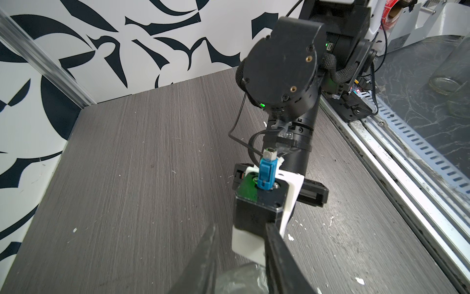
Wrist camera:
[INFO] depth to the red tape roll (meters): 0.420
